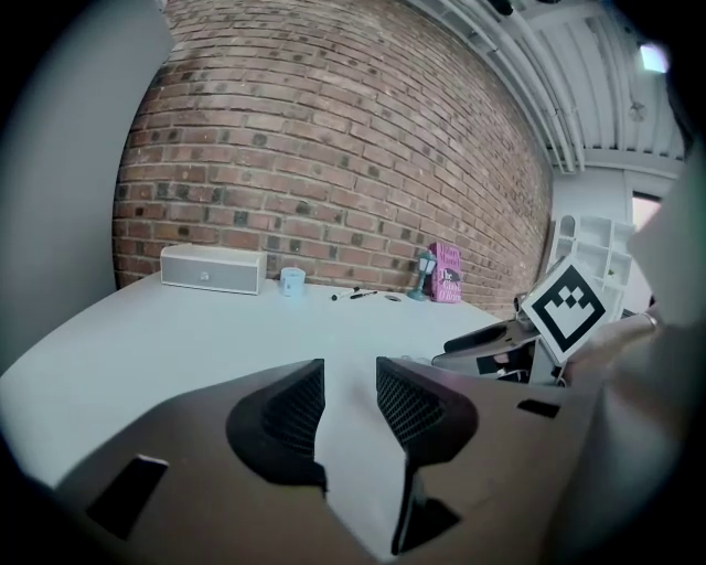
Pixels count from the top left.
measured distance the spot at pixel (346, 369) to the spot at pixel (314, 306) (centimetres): 18.9
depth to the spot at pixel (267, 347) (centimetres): 21.5
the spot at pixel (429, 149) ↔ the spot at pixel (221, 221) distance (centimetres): 77.1
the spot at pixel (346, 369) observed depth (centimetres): 21.4
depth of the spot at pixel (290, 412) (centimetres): 6.7
